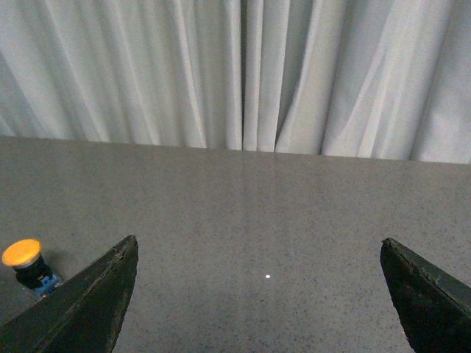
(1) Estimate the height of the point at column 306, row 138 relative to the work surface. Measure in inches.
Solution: 1.3 inches
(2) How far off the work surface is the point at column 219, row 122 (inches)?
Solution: 2.4 inches
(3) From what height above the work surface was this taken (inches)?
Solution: 12.1 inches
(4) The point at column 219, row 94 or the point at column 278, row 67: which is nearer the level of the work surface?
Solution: the point at column 219, row 94
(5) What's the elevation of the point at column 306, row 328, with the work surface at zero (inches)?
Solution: 0.0 inches
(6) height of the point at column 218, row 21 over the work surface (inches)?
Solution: 10.5 inches
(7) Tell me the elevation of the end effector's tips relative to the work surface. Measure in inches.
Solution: 9.2 inches
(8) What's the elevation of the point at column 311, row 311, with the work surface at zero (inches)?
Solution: 0.0 inches
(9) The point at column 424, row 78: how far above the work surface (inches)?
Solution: 6.6 inches
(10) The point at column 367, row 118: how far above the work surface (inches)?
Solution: 3.8 inches
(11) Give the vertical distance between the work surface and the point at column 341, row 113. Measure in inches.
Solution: 4.1 inches
